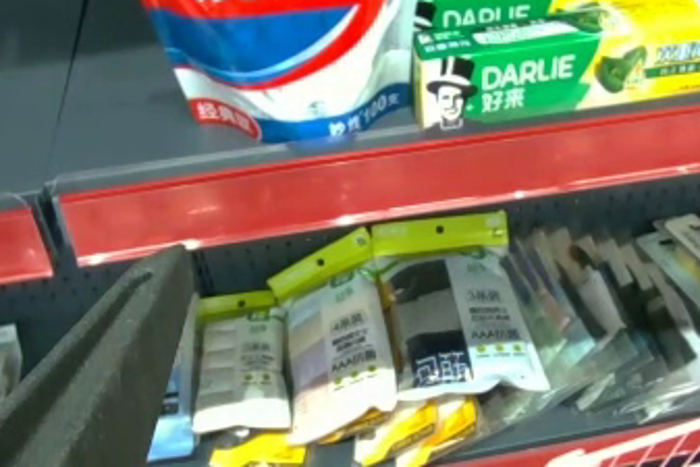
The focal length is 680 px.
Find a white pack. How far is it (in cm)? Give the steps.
Location: (239, 389)
Edge pixels: (200, 364), (281, 359)
Size in the image = √((281 − 200)² + (364 − 359)²) = 81 px
Physical size ≈ 8.2 cm
Distance from the camera = focal length × physical size ÷ size in the image = 680 × 8.2 ÷ 81 = 68.8 cm
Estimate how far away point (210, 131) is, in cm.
37.2
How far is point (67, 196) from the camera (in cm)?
34.8
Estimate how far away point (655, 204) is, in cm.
82.8
